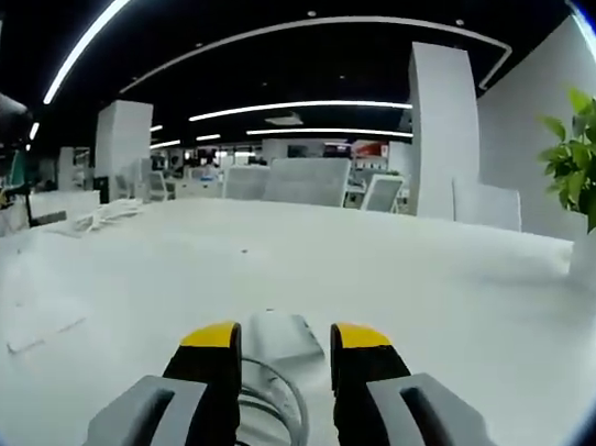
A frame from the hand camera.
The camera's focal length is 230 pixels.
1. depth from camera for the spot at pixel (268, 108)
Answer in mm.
About 4385 millimetres from the camera.
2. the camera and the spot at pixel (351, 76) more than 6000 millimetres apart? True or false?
False.
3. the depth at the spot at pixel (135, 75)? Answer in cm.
That's 266.4 centimetres.
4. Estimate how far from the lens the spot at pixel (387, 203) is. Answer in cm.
164.2 centimetres.
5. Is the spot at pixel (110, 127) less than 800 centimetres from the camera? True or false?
True.
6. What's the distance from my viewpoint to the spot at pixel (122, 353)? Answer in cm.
Estimated at 11.3 centimetres.
